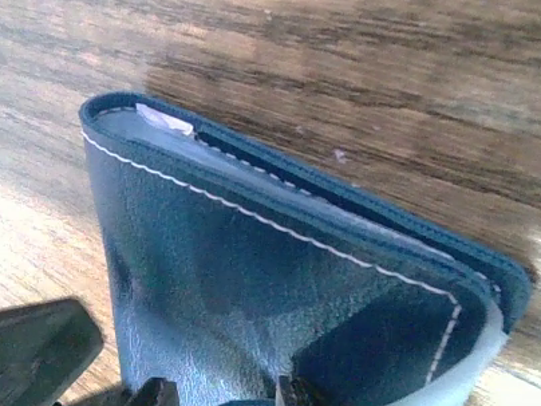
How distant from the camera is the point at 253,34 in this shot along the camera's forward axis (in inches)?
3.13

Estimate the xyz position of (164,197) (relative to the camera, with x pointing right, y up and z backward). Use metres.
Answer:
(-0.017, 0.001, -0.084)

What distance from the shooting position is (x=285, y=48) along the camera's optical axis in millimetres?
78

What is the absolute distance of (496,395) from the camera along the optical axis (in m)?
0.092

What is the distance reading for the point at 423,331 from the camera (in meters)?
0.072

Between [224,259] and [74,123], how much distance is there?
5.8cm

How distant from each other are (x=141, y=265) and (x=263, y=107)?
0.124ft

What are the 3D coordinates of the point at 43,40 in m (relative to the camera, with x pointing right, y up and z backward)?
(-0.048, 0.035, -0.108)

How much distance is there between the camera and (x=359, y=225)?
0.245ft

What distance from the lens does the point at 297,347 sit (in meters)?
0.086

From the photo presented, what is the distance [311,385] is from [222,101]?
5.0 cm

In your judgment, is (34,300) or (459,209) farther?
(34,300)

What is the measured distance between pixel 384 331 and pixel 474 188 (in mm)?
23

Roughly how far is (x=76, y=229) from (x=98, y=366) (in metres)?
0.080

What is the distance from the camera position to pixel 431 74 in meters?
0.069

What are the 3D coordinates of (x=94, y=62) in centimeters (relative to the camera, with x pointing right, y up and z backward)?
(-3.5, 2.8, -10.3)

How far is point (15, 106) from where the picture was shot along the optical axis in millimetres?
129

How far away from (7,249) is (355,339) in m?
0.157

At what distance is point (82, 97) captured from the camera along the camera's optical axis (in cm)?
11.1

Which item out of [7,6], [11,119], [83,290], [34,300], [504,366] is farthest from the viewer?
[34,300]

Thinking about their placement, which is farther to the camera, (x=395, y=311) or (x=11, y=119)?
(x=11, y=119)

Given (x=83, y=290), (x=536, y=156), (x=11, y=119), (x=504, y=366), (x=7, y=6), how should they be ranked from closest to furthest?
(x=536, y=156)
(x=504, y=366)
(x=7, y=6)
(x=11, y=119)
(x=83, y=290)

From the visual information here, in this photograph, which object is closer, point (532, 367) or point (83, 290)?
point (532, 367)
